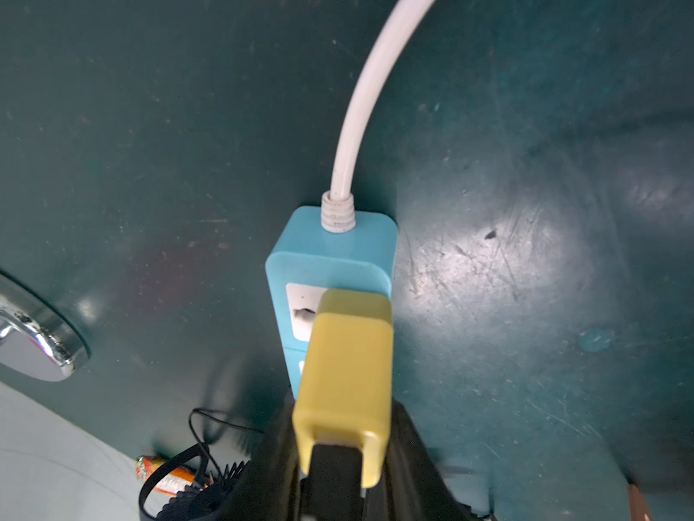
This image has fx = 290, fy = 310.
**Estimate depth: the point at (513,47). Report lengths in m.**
Looks like 0.087 meters.

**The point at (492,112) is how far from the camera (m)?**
About 0.097 meters from the camera.

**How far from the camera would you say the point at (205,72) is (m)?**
It's 0.107 meters away.

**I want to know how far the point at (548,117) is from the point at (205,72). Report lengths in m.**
Approximately 0.120 meters.

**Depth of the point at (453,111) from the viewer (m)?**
Maybe 0.099 meters.

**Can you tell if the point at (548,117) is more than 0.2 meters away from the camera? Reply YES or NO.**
NO

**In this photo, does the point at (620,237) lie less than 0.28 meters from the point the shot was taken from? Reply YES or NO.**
YES

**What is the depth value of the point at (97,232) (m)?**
0.174 meters or so.

